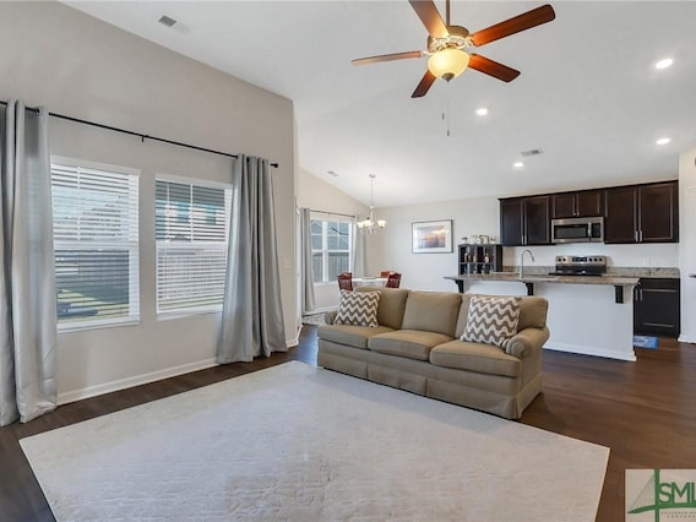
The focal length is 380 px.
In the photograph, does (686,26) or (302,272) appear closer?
(686,26)

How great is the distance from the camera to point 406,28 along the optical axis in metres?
3.61

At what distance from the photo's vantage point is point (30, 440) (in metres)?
2.72

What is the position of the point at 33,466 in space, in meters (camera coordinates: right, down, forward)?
(-1.93, 1.26, 2.39)

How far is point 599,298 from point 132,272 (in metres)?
5.30

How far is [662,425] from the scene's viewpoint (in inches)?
108

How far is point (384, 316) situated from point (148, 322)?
8.20 ft

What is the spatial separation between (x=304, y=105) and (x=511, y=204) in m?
4.49

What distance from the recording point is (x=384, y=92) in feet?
16.2

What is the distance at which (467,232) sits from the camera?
27.4ft

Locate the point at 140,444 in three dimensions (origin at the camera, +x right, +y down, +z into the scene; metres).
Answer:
(-1.42, 1.25, 2.63)

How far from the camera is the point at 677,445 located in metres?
2.46

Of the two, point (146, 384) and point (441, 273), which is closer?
point (146, 384)

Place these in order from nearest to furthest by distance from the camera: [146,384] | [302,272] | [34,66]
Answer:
[34,66] < [146,384] < [302,272]

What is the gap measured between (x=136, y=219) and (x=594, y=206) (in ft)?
22.9

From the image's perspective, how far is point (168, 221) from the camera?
4.19m

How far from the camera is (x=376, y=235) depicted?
9.99m

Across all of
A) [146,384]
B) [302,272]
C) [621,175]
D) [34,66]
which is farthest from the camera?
[302,272]

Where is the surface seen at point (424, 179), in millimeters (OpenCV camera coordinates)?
(1560, -1653, 7625)

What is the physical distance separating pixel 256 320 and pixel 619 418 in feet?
12.4

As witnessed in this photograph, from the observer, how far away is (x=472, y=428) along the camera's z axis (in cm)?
277

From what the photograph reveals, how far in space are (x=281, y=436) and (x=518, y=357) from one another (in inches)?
75.1

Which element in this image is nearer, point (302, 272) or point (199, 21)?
point (199, 21)
